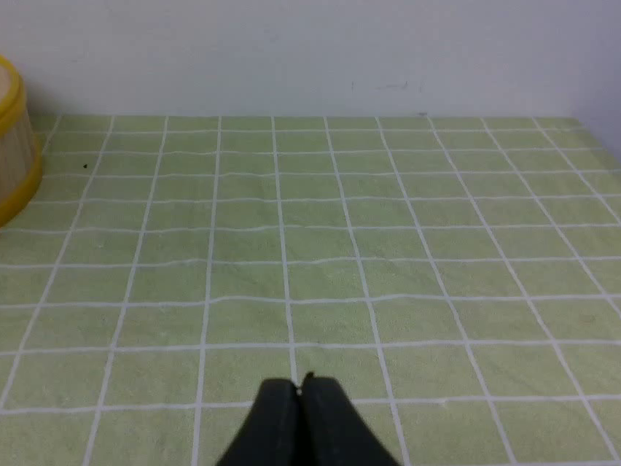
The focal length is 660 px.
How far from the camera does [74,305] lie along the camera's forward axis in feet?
1.239

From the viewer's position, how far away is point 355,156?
0.550m

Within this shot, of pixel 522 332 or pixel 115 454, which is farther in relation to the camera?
pixel 522 332

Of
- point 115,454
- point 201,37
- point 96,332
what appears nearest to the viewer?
point 115,454

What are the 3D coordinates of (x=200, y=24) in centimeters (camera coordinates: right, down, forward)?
(-9.2, -17.4, 55.6)

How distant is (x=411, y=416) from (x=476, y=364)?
0.176ft

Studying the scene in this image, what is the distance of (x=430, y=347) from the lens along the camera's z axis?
35.7cm

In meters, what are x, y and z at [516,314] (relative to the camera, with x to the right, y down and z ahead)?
(0.118, 0.047, 0.387)

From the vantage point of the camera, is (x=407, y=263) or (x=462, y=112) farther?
(x=462, y=112)

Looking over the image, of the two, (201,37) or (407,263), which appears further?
(201,37)

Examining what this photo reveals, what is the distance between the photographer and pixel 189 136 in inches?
22.53

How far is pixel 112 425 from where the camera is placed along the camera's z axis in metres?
0.304

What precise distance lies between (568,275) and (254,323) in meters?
0.201

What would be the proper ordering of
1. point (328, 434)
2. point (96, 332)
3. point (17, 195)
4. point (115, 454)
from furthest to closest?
1. point (17, 195)
2. point (96, 332)
3. point (115, 454)
4. point (328, 434)

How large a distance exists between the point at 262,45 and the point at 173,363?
12.89 inches

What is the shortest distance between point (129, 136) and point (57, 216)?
13.6 cm

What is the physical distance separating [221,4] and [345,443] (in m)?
0.513

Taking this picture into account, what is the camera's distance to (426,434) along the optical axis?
0.307m

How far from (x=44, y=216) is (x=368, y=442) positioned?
0.420 meters

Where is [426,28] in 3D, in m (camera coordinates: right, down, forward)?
(0.098, -0.173, 0.574)

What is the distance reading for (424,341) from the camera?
36.2 cm

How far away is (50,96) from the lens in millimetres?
587

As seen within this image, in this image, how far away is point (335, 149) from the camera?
0.560 meters
